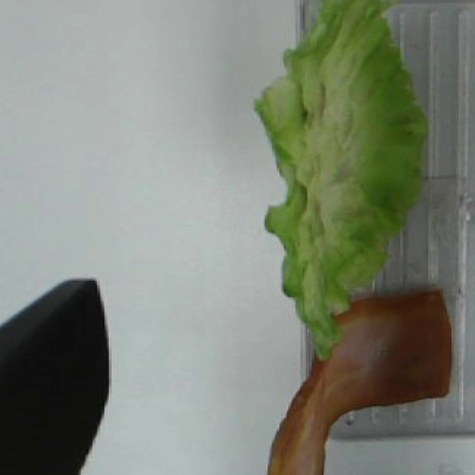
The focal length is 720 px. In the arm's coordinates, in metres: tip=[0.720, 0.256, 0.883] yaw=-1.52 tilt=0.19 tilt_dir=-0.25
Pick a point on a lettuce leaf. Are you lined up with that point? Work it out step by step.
Lettuce leaf: at (341, 116)
Where the gripper would land: (318, 189)
Gap right in the picture ≈ 0.009 m
Gap up in the picture ≈ 0.015 m
Picture right, in the arm's axes = (cos(yaw), sin(yaw)) = (cos(-1.52), sin(-1.52)) = (0.051, -0.999)
Picture up, in the arm's axes = (-sin(yaw), cos(yaw)) = (0.999, 0.051)
Move = gap right × picture right + gap up × picture up = 0.009 × (0.051, -0.999) + 0.015 × (0.999, 0.051) = (0.015, -0.008) m
Target = tip + move = (0.720, 0.256) + (0.015, -0.008) = (0.735, 0.248) m
Distance to move = √(0.015² + (-0.008)²) = 0.017 m
Lined up (within 0.02 m)? 0.017 < 0.02, so yes
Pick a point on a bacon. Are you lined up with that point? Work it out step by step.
Bacon: at (391, 358)
Where the gripper would land: (318, 189)
Gap right in the picture ≈ 0.032 m
Gap up in the picture ≈ -0.082 m
Picture right, in the arm's axes = (cos(yaw), sin(yaw)) = (cos(-1.52), sin(-1.52)) = (0.051, -0.999)
Picture up, in the arm's axes = (-sin(yaw), cos(yaw)) = (0.999, 0.051)
Move = gap right × picture right + gap up × picture up = 0.032 × (0.051, -0.999) + (-0.082) × (0.999, 0.051) = (-0.080, -0.036) m
Target = tip + move = (0.720, 0.256) + (-0.080, -0.036) = (0.640, 0.220) m
Distance to move = √((-0.080)² + (-0.036)²) = 0.088 m
Lined up (within 0.02 m)? 0.088 ≥ 0.02, so no
